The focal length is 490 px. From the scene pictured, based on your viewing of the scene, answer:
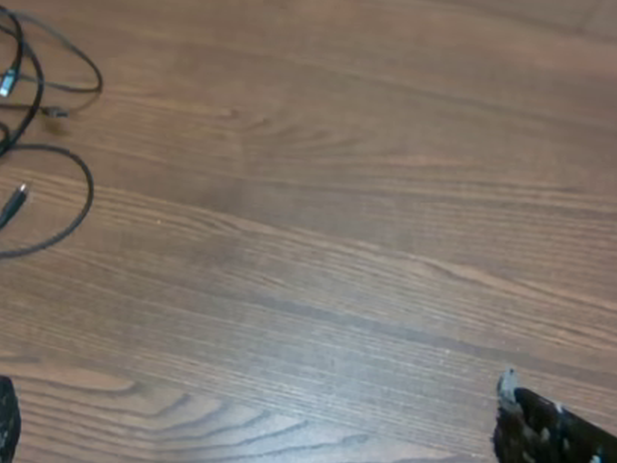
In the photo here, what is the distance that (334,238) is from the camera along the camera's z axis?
45.6 centimetres

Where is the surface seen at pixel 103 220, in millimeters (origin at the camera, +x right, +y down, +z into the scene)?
(-183, -10, 422)

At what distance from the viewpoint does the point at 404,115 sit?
54.3cm

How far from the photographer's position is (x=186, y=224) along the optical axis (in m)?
0.435

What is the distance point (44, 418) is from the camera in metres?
0.342

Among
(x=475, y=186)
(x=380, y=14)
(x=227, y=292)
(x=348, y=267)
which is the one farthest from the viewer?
(x=380, y=14)

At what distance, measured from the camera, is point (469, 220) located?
49.4 centimetres

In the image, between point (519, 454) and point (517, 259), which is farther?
point (517, 259)

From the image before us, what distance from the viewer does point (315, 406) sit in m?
0.383

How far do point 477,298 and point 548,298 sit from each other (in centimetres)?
6.9

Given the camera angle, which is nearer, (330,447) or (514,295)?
(330,447)

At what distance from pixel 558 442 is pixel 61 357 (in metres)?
0.371

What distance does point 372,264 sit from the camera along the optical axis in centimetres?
45.1

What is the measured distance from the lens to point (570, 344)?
0.450 metres

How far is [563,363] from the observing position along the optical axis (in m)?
0.440

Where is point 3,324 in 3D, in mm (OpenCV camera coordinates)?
(-241, 74, 366)

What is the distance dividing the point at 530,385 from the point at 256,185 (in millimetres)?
294

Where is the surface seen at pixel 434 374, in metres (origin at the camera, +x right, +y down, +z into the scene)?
(0.103, 0.118, 0.414)

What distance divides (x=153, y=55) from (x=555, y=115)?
1.500ft

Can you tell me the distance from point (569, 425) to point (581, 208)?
0.509m

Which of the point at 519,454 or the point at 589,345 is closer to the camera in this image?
the point at 519,454

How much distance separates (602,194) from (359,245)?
27.7 cm

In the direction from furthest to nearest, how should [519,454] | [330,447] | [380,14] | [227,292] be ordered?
[380,14] > [227,292] > [330,447] > [519,454]
